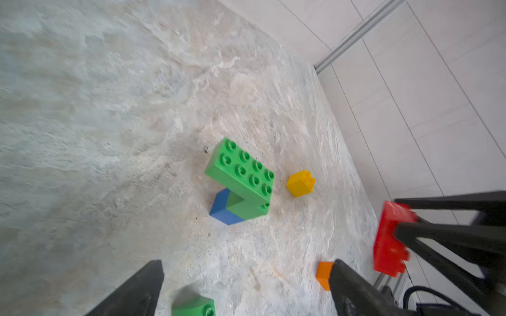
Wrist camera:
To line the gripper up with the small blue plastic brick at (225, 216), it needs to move 0.024 meters left.
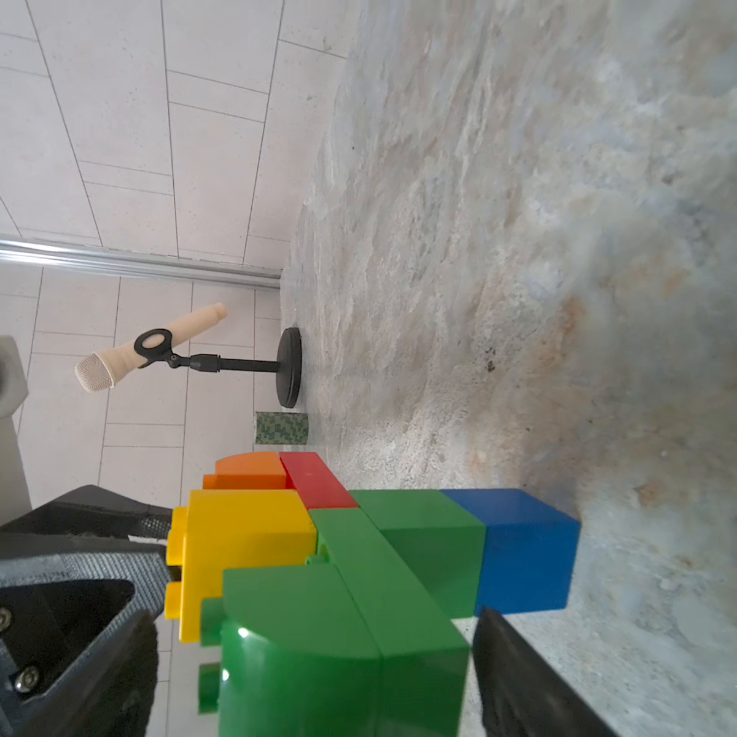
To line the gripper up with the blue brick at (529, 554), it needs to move 0.078 meters right.
